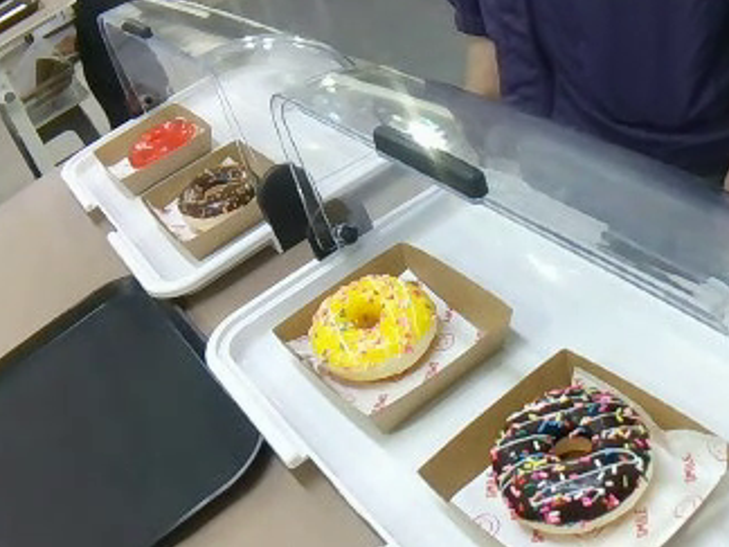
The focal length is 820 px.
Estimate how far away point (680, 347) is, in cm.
52.5
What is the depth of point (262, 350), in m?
0.63
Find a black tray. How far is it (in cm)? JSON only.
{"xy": [95, 442], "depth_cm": 62.2}
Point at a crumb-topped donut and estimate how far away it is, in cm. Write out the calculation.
Pixel: (570, 455)
Edge pixels: (502, 495), (645, 424)
Apparent size = √((645 - 502)² + (495 - 424)²) = 160 px
Actual size ≈ 9.1 cm
Depth = focal length × actual size / apparent size = 820 × 9.1 / 160 = 46.6 cm
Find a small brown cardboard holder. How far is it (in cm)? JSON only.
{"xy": [385, 404], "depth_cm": 53.5}
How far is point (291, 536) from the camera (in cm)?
51.8
